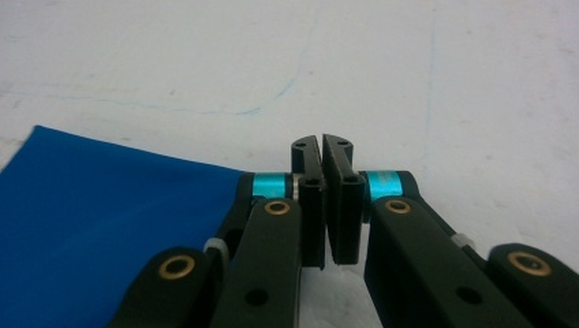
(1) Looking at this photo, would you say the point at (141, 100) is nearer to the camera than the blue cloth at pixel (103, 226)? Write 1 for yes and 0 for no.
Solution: 0
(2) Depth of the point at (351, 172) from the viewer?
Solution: 0.085 m
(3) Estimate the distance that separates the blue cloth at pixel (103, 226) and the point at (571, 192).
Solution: 0.195 m
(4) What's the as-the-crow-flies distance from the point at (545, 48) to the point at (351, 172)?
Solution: 0.141 m
